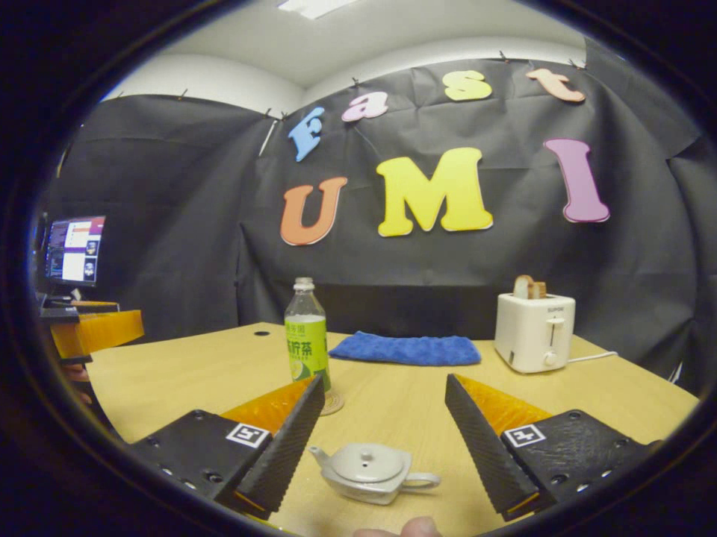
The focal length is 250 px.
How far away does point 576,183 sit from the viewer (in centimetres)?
39.2

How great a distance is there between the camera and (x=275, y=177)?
43.74 inches

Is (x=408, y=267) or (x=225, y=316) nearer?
(x=408, y=267)

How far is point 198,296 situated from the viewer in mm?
952

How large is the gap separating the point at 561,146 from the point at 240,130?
1.632m

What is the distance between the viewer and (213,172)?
1032 millimetres

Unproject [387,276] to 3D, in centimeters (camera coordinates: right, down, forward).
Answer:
(8.7, 2.7, 72.2)

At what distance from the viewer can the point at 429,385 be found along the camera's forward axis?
36.0cm

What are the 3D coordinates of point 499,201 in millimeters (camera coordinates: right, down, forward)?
(387, -218, 558)

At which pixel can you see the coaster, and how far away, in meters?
(332, 403), 0.305 meters

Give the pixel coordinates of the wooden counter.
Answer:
(601, 388)

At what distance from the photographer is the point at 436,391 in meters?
0.334

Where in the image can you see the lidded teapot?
(371, 471)

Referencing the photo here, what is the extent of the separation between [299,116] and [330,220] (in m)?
0.921

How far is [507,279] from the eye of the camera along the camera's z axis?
1.765 feet

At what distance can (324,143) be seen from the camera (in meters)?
0.972

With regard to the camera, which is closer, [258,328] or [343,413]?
[343,413]

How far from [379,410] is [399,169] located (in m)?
0.776

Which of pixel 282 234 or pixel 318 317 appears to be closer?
pixel 318 317

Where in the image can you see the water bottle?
(306, 334)

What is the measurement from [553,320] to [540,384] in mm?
134
